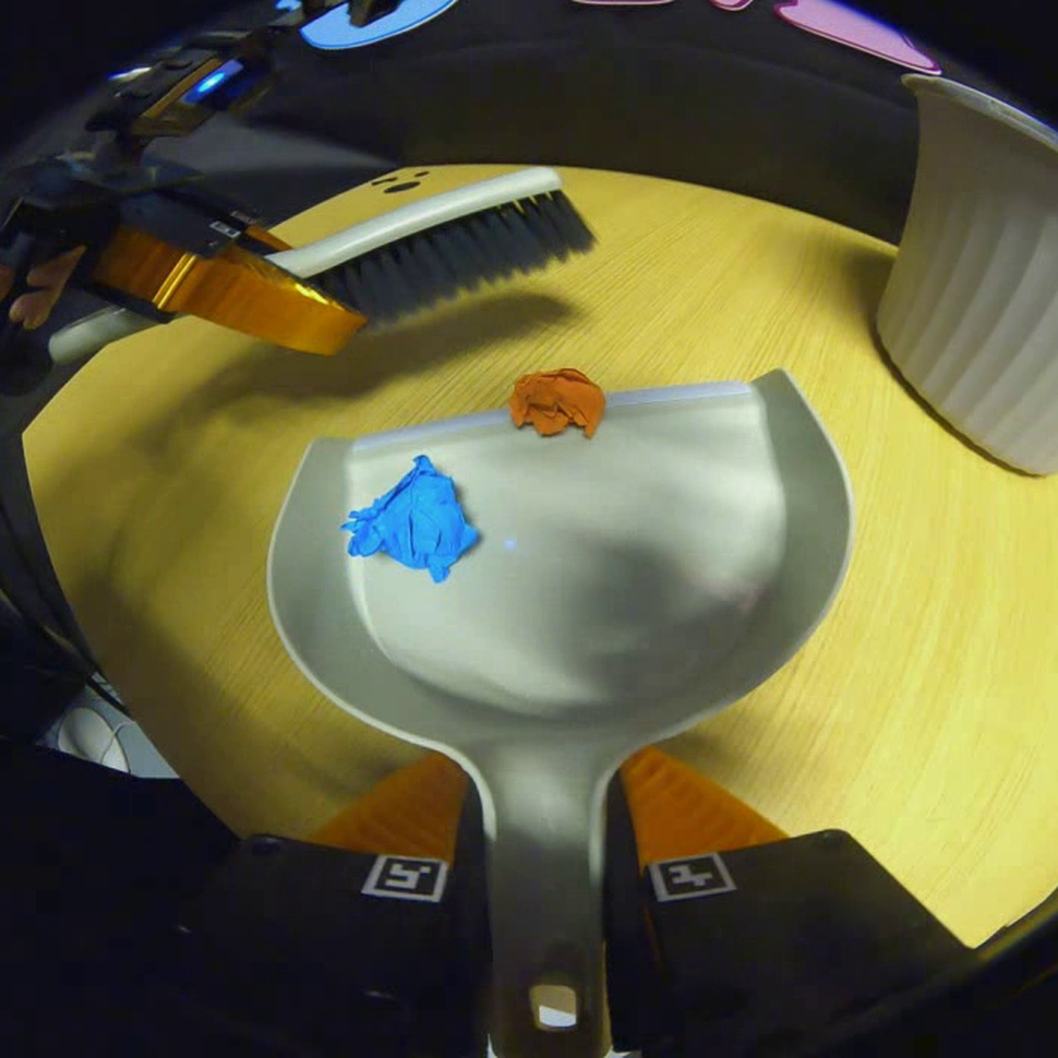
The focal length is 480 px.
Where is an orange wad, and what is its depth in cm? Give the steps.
Location: (556, 400)
Edge pixels: (508, 400), (604, 404)
Size in pixels = sqrt((604 - 508)**2 + (404 - 400)**2) = 96 px
Actual size ~ 3.7 cm
Distance = focal length * actual size / size in pixels = 480 * 3.7 / 96 = 18.5 cm
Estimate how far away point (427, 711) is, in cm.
12.8
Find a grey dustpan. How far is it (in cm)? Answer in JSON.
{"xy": [601, 577], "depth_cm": 15.7}
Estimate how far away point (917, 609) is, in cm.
16.5
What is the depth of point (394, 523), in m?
0.174
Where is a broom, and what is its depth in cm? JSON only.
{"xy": [444, 247], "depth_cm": 18.0}
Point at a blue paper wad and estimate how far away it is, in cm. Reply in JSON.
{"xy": [414, 520], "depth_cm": 17.2}
